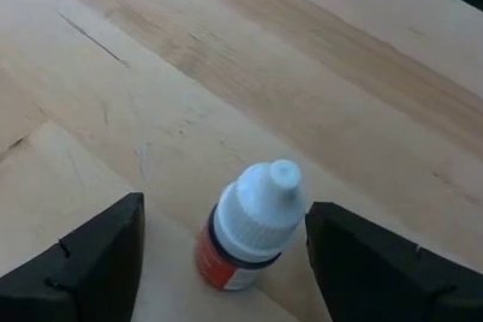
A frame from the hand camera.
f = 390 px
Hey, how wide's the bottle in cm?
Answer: 1.5 cm
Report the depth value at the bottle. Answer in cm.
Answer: 6.5 cm
